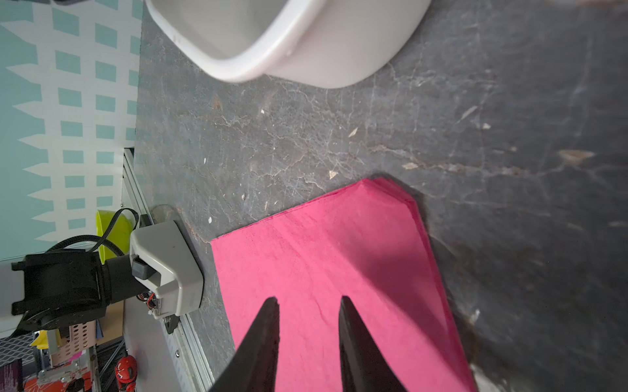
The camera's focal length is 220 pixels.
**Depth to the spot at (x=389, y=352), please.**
Depth: 0.106 meters.

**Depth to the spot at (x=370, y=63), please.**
Depth: 0.089 meters.

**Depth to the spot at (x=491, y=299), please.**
Depth: 0.080 meters.

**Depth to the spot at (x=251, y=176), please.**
Depth: 0.179 meters.

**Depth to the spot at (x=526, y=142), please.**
Depth: 0.072 meters.

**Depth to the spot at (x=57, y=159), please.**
Depth: 0.451 meters.

